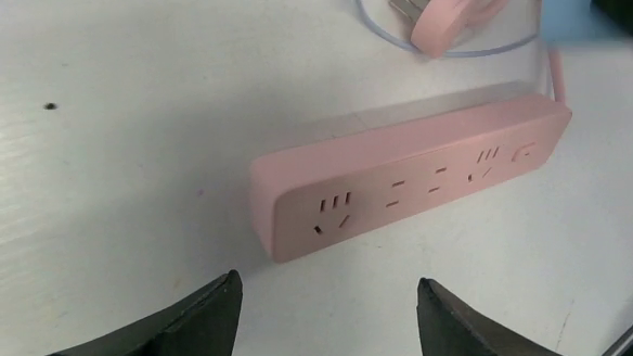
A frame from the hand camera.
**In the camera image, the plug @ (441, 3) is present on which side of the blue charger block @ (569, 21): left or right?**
left

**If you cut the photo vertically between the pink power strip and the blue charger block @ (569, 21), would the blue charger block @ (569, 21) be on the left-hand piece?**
no

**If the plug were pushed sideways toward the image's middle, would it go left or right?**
left

